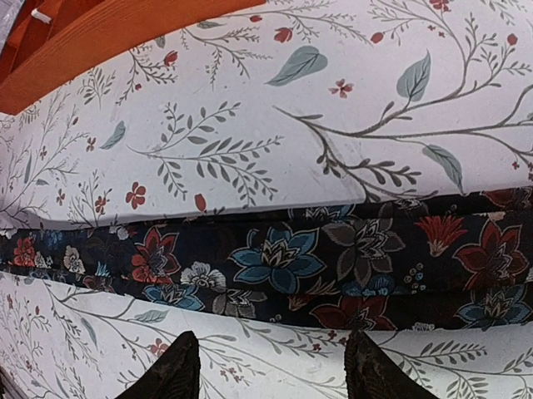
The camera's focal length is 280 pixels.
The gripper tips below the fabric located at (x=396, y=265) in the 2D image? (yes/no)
yes
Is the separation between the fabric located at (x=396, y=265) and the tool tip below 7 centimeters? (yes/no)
yes
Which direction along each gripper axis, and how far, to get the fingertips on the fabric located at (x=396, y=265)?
right: 4.8 centimeters / up: 2.1 centimeters / forward: 1.7 centimeters
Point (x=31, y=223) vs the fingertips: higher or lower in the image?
higher
